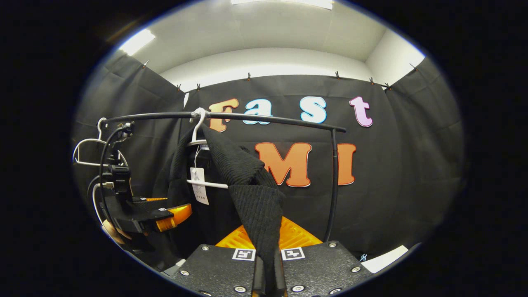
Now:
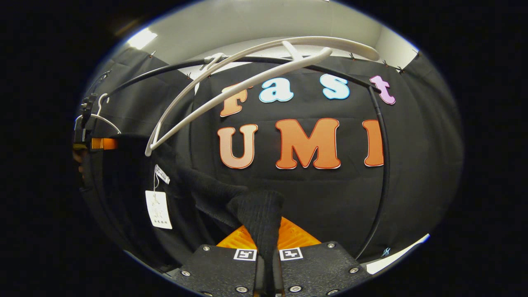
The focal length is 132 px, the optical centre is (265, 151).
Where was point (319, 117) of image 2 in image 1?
[294, 141]
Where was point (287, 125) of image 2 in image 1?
[265, 148]
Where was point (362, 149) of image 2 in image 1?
[331, 170]
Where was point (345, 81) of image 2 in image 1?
[323, 105]
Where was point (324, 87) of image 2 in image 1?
[302, 111]
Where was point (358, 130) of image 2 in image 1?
[329, 154]
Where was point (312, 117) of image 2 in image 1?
[288, 141]
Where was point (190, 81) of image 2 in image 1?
[180, 93]
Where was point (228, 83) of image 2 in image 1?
[215, 100]
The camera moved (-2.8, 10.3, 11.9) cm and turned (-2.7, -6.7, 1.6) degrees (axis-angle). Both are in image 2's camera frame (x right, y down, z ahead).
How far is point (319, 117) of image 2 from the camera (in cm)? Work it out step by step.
Same point in image 1: (294, 141)
Lens distortion: too large to triangulate
Depth by eye ~ 69.7 cm
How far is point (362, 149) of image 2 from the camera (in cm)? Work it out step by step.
Same point in image 1: (331, 170)
Lens distortion: too large to triangulate
Depth by eye ~ 59.1 cm
